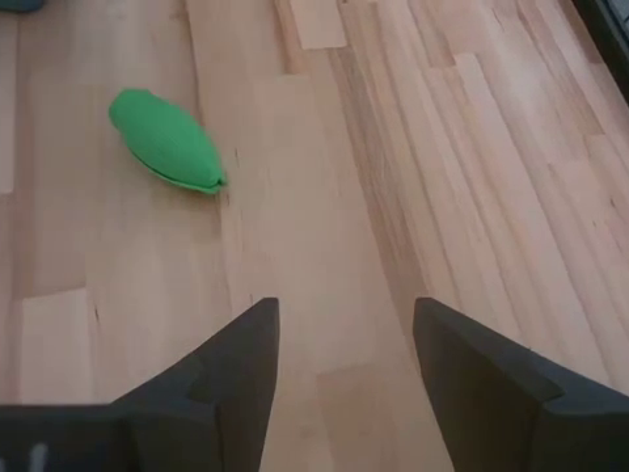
Which is farther from the spot the photo was taken from, the spot at pixel (126, 355) or the spot at pixel (270, 140)?
Answer: spot at pixel (270, 140)
Need the closer of the spot at pixel (437, 355) and the spot at pixel (244, 126) to the camera.
Answer: spot at pixel (437, 355)
What is the distance between the camera and the spot at pixel (266, 286) (cm)?
Answer: 29.6
Who is nearer to the camera, the spot at pixel (484, 422) or the spot at pixel (269, 85)?
Answer: spot at pixel (484, 422)
Tell me how far it is between the spot at pixel (437, 355) and the spot at pixel (484, 422). In cm, please.
Answer: 1.9
